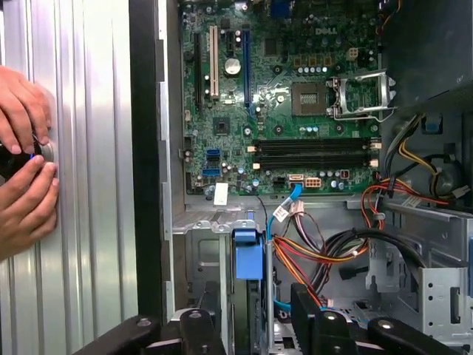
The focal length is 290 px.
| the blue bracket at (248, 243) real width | 22 millimetres |
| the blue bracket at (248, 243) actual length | 41 millimetres |
